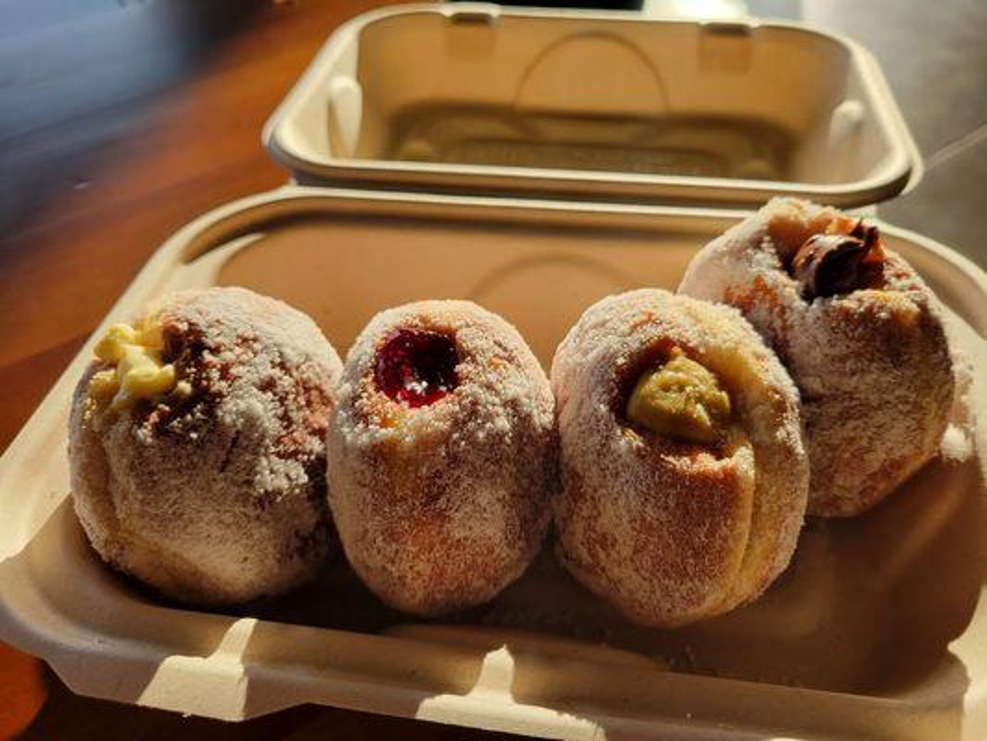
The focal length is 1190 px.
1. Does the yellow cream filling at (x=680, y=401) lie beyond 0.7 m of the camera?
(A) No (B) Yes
A
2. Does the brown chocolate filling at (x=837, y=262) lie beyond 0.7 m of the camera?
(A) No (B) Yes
A
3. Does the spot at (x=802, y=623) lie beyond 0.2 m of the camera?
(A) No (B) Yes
B
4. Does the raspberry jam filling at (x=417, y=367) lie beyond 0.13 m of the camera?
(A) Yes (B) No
A
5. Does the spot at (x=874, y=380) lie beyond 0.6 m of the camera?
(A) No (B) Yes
A
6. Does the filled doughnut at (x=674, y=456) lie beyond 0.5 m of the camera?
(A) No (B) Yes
A
